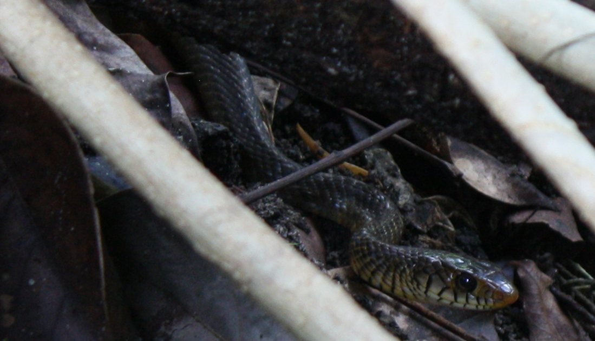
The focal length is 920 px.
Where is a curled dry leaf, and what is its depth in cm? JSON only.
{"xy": [493, 177], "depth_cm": 41.5}
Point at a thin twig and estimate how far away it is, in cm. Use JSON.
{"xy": [325, 162], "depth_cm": 33.7}
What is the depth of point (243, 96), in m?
0.419
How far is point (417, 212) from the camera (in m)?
0.409
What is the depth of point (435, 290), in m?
0.367
